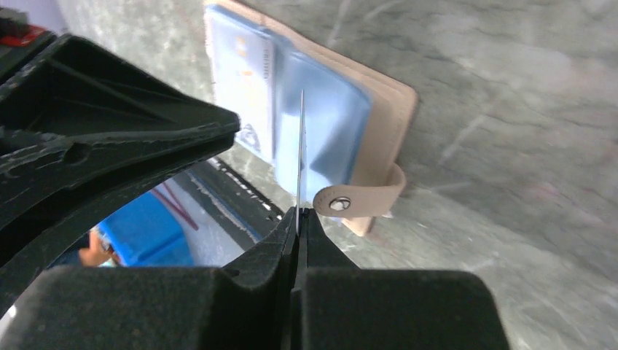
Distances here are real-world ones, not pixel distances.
**If I drew a straight line from the point at (221, 203) to the point at (169, 183), how long would it be? Roughly is fine.**
Somewhere around 192 mm.

**Would you say the point at (169, 183) or the point at (201, 83) is farther from the camera?**
Looks like the point at (169, 183).

**What is the Euclidean distance between the point at (461, 229) and the point at (201, 83)? Roughly is fine.**
It comes to 238 mm.

**what is distance between the point at (564, 278) and the point at (68, 79)
Roughly is fine.**
approx 212 mm

**Looking at this photo, what's the depth of the point at (68, 79)? Roughly is fine.**
The camera is 124 mm from the point at (68, 79).

**What is the distance between the camera and the point at (461, 229)? Roughly is fine.**
Looks like 149 mm.

